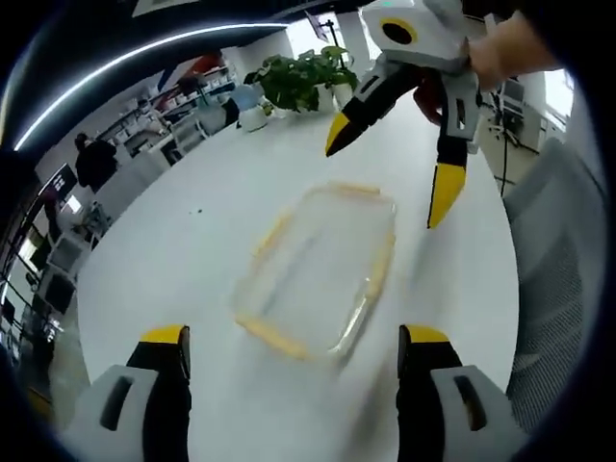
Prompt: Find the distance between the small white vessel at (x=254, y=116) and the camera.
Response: 0.718 m

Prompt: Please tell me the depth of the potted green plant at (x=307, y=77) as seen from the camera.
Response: 0.530 m

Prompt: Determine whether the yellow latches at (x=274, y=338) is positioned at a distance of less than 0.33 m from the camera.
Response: yes

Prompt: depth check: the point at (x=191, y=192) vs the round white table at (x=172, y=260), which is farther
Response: the point at (x=191, y=192)

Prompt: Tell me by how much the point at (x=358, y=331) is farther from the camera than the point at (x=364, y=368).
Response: 0.027 m

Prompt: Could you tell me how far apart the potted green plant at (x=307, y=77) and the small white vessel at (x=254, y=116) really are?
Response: 0.286 m

